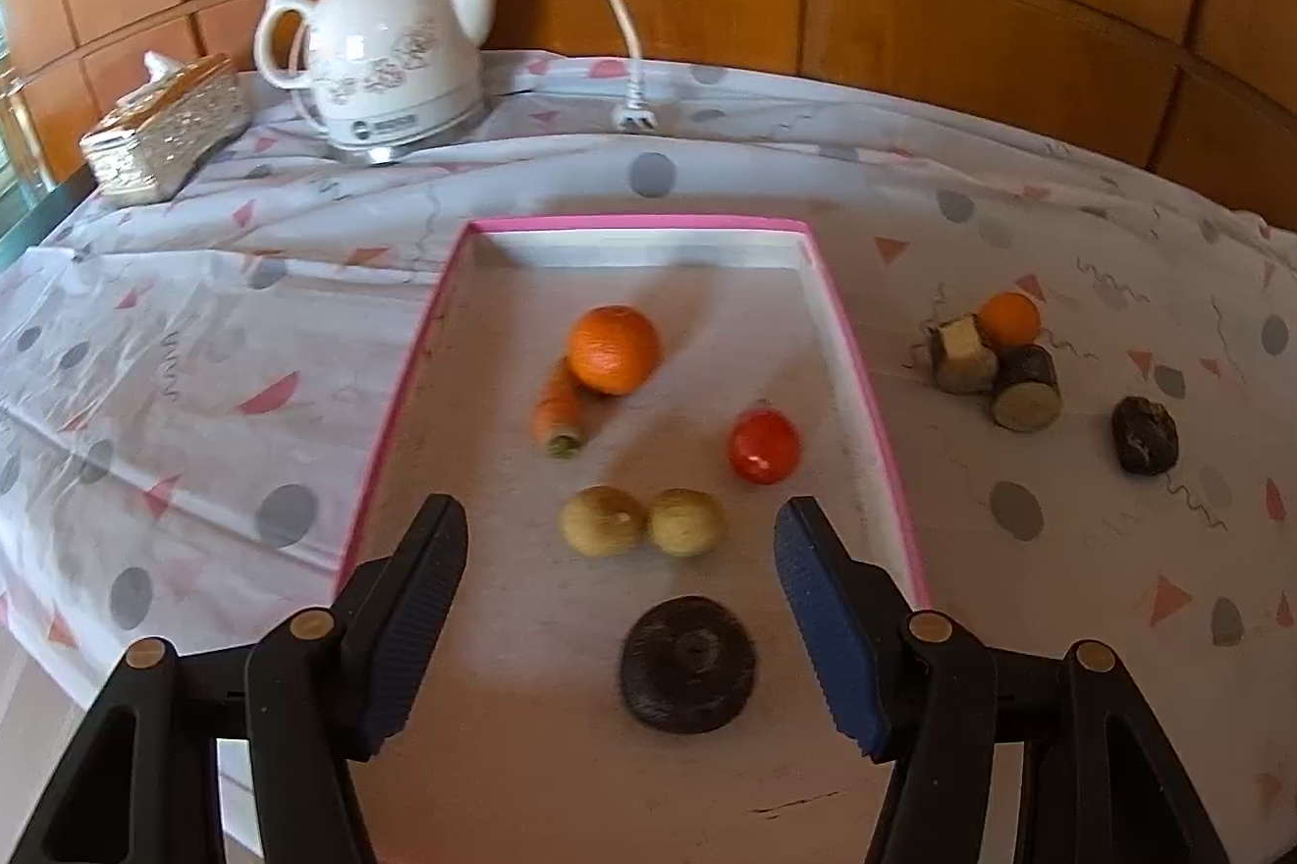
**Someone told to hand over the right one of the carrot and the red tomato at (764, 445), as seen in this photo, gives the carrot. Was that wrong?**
Yes

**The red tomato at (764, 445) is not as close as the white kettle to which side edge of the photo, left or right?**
Left

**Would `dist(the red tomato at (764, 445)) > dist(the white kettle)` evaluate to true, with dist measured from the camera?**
No

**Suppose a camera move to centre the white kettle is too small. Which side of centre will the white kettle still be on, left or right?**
Left

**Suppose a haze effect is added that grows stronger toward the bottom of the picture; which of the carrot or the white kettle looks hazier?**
The carrot

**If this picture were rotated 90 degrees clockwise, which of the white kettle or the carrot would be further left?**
The carrot

